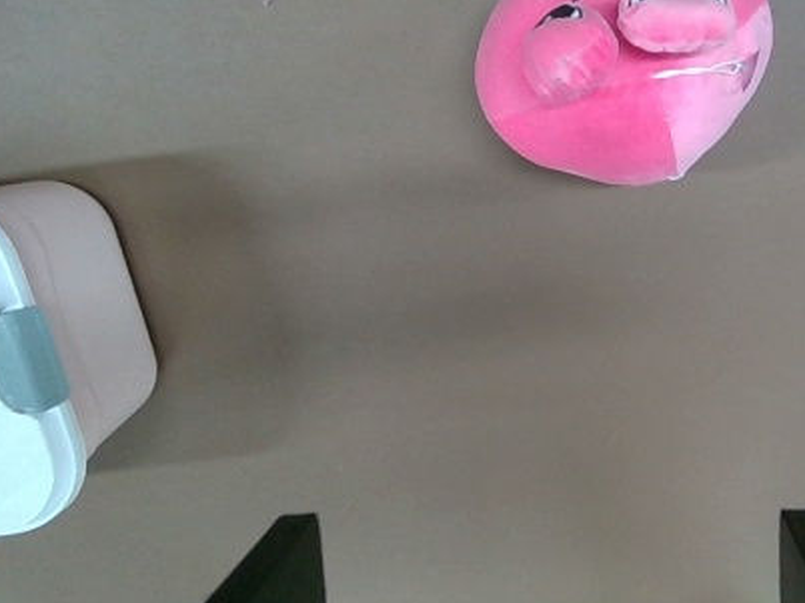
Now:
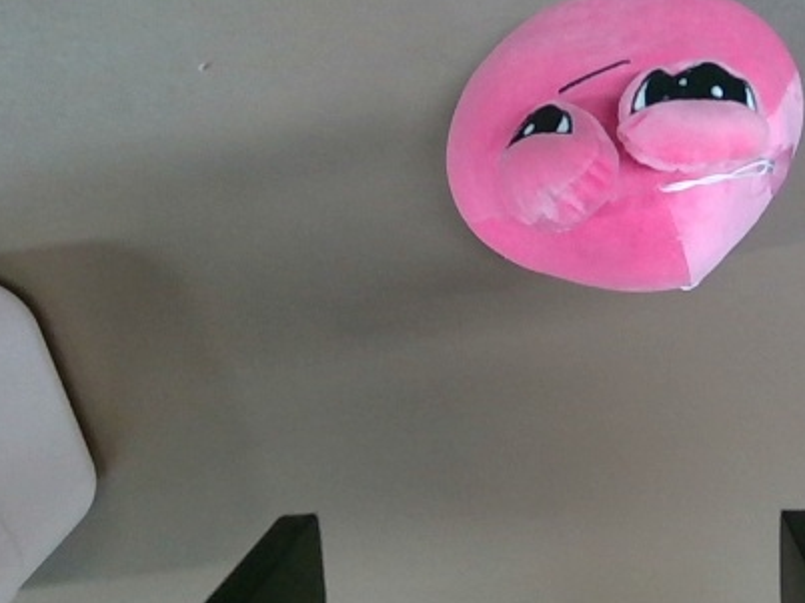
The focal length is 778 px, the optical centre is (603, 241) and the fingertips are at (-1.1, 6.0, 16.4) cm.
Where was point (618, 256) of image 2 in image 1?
[617, 137]
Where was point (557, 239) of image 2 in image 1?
[567, 120]
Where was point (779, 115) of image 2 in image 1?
[750, 26]
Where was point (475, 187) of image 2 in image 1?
[501, 85]
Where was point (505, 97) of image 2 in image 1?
[527, 8]
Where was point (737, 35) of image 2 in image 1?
out of view
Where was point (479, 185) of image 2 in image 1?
[504, 83]
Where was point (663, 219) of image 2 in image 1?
[654, 104]
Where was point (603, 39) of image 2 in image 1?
out of view
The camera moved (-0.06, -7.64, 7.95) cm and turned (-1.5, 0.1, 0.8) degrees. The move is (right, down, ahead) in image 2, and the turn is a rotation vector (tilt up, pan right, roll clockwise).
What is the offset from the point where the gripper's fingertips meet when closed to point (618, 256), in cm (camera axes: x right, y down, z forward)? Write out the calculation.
Same point in image 1: (617, 137)
Lens distortion: small
Without the rotation = (617, 137) rotated by (1.5, -0.1, -0.8) degrees = (614, 116)
Shift in y = 116 - 256 = -140 px
Pixels from centre = 116 - 241 = -125 px
Depth = (focal length * move down - pixels from centre * move ahead) / shift = (778 * (-7.64) - (-125) * 7.95) / (-140) = (-5943.92 - (-993.75)) / (-140) = -4950.17 / (-140) = 35.4 cm
Right of the camera = (x - centre x) * depth / focal length = (618 - 603) * 35.4 / 778 = 0.7 cm
Down from the camera = (y - centre y) * depth / focal length = (256 - 241) * 35.4 / 778 = 0.7 cm
From the fingertips = (right, down, depth) - fingertips = (0.7, 0.7, 35.4) - (-1.1, 6.0, 16.4) = (1.8, -5.3, 19.0) cm
Would closing now pinch that exact spot? no
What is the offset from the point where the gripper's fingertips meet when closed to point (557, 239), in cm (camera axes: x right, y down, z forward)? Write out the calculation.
Same point in image 1: (567, 120)
Lens distortion: small
Without the rotation = (567, 120) rotated by (1.5, -0.1, -0.8) degrees = (564, 100)
Shift in y = 100 - 239 = -139 px
Pixels from centre = 100 - 241 = -141 px
Depth = (focal length * move down - pixels from centre * move ahead) / shift = (778 * (-7.64) - (-141) * 7.95) / (-139) = (-5943.92 - (-1120.95)) / (-139) = -4822.97 / (-139) = 34.7 cm
Right of the camera = (x - centre x) * depth / focal length = (557 - 603) * 34.7 / 778 = -2.1 cm
Down from the camera = (y - centre y) * depth / focal length = (239 - 241) * 34.7 / 778 = -0.1 cm
From the fingertips = (right, down, depth) - fingertips = (-2.1, -0.1, 34.7) - (-1.1, 6.0, 16.4) = (-1.0, -6.1, 18.3) cm
Would closing now pinch that exact spot? no
